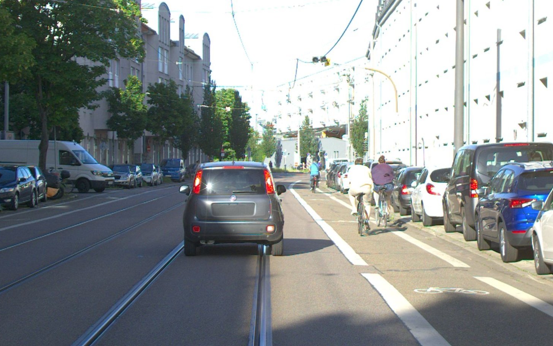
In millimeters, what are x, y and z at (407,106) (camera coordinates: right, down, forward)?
(7771, -3942, 77111)

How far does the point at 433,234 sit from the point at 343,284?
11.9 metres

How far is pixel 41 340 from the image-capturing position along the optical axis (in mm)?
10942

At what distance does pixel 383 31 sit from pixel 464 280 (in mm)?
53165

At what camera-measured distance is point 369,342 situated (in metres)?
10.9

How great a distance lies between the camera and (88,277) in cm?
1654

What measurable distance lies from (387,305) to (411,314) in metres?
0.89

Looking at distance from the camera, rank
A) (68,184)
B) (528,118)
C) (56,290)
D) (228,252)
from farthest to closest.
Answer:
1. (68,184)
2. (528,118)
3. (228,252)
4. (56,290)

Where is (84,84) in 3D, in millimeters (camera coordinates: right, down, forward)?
(-8230, -3752, 55714)

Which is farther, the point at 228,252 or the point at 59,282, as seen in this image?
the point at 228,252

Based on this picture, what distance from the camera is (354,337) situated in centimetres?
1111

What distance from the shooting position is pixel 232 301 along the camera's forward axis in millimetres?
13781

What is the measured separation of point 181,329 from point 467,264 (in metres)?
9.12

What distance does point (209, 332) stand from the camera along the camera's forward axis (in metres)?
11.4

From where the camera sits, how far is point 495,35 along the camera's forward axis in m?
44.5

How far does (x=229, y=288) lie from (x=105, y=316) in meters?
3.02

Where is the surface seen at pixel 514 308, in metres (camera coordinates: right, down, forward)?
(2.52, 1.42, 13.74)

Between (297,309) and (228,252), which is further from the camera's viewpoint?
(228,252)

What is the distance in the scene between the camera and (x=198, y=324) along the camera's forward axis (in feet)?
39.2

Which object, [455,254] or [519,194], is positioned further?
[455,254]

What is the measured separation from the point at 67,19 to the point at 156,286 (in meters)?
40.4

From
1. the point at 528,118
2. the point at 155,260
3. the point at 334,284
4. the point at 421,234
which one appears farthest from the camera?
the point at 528,118

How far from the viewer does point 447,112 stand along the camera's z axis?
5776 centimetres
